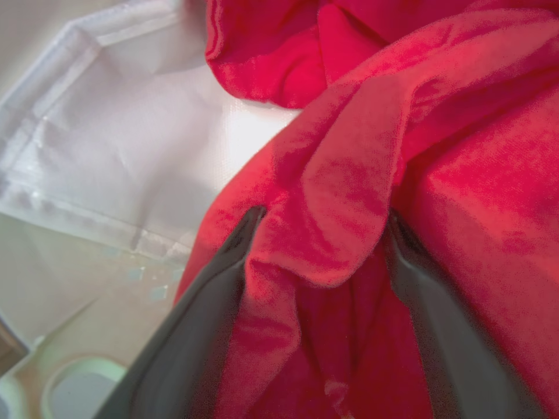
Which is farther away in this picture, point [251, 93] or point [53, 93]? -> point [251, 93]
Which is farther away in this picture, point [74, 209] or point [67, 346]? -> point [74, 209]
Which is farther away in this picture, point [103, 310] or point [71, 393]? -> point [103, 310]
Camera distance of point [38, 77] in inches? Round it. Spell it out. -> four inches
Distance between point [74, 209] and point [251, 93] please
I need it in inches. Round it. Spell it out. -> four inches
